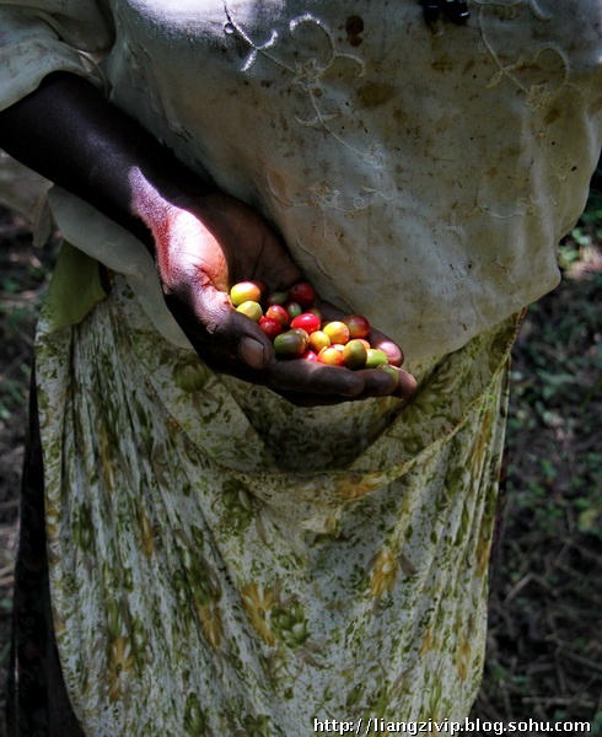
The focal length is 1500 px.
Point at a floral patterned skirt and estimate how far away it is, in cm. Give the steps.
Pixel: (262, 538)
Edges: (48, 498), (483, 575)
Apparent size = sqrt((483 - 48)^2 + (575 - 498)^2) = 442 px
True size ≈ 31.0 cm
Depth = focal length * true size / apparent size = 1500 * 31.0 / 442 = 105.2 cm
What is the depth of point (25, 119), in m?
0.951
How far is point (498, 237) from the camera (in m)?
0.931
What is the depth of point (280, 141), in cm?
88.6
